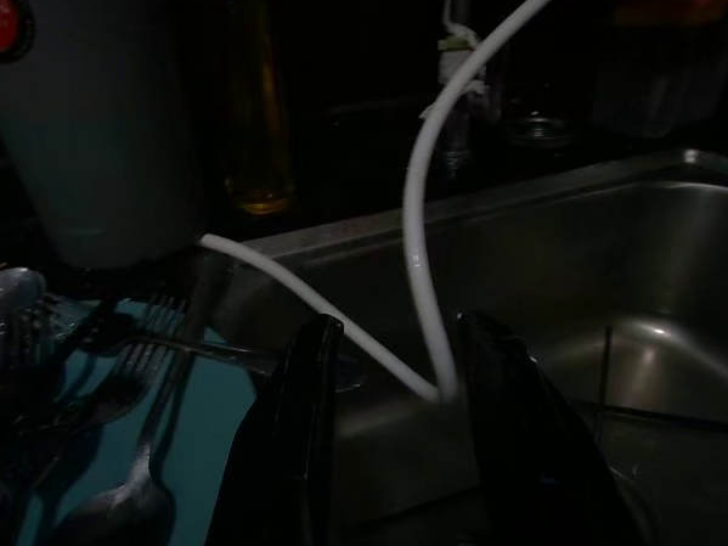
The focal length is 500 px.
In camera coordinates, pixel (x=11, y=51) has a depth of 0.251 m.
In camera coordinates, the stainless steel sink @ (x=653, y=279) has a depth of 0.532 m.
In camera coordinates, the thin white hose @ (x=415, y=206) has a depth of 0.282 m.
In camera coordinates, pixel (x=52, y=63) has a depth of 0.257 m.
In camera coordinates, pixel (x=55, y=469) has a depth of 0.187 m.
